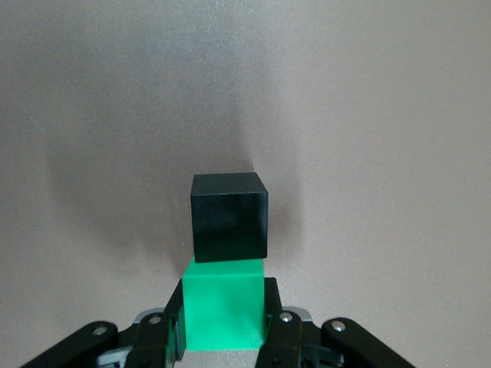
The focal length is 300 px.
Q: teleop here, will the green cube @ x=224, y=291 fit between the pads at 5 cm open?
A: Yep
